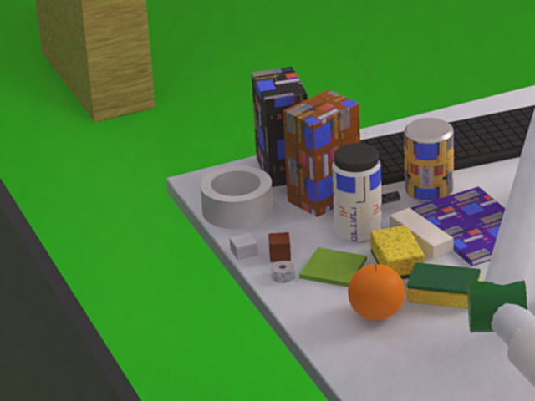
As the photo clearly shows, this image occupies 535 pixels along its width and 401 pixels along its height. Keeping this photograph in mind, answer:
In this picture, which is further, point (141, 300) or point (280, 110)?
point (141, 300)

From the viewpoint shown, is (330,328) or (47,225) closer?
(330,328)

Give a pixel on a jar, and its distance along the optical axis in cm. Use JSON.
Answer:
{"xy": [357, 191], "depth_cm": 285.6}

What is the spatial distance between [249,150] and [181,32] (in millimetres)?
739

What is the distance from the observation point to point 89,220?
4.817 metres

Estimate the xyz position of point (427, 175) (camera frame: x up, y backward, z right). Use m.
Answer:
(0.038, -2.968, 0.241)

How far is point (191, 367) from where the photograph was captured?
14.011 ft

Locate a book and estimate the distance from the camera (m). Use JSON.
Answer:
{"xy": [466, 222], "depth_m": 2.921}

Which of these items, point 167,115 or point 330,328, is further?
point 167,115

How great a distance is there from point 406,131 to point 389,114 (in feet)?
7.378

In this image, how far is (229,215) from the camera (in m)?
2.946

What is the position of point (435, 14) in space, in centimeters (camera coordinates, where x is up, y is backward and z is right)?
(53.9, -571.6, 48.8)

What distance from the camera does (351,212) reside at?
9.434 ft

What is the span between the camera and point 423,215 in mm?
2945

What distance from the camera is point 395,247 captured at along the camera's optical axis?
2823 mm

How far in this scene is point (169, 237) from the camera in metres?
4.733

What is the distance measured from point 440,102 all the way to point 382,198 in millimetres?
2320

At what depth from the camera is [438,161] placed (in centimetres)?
295.8

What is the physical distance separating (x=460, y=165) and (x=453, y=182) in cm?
6.6
